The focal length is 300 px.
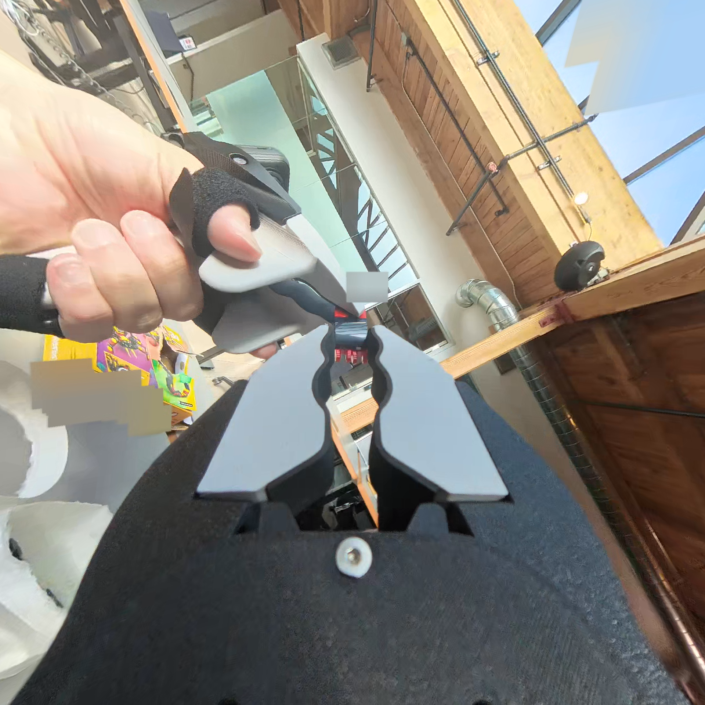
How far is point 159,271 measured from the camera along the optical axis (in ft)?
0.432

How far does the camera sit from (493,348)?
2.576 m

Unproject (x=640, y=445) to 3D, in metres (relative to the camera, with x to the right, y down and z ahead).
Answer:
(3.109, 1.008, 3.192)

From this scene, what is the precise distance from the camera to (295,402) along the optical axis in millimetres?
85

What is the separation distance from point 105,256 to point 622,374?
3.556 metres

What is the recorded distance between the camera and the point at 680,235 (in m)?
2.651

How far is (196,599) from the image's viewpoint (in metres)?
0.044

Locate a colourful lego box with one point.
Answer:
(152, 366)

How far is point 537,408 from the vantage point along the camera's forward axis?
12.674ft

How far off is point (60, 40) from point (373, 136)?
3.270m

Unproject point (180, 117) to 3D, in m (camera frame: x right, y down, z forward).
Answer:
(-1.051, -1.439, 1.810)

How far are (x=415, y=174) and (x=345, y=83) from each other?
1668mm

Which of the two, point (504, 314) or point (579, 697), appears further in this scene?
point (504, 314)

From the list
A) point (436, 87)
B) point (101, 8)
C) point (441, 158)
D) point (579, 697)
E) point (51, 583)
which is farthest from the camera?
point (441, 158)

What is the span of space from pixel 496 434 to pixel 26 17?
392.3 centimetres

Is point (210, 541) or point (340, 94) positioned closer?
point (210, 541)

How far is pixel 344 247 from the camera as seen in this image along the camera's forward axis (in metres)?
4.119

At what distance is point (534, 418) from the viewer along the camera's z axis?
151.95 inches
